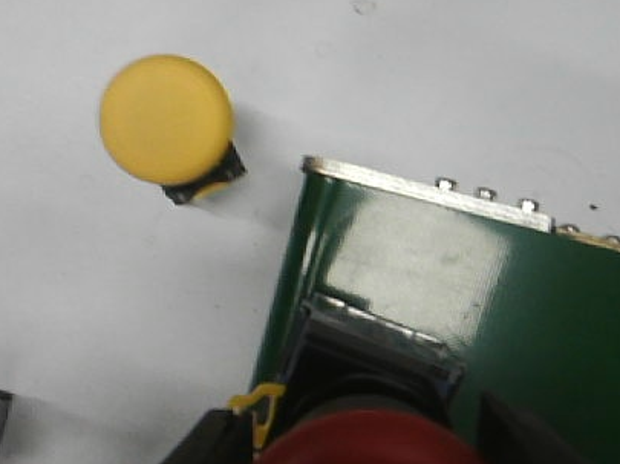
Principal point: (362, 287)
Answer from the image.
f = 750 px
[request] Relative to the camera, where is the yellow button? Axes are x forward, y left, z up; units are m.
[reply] (0.218, 0.057, 0.051)
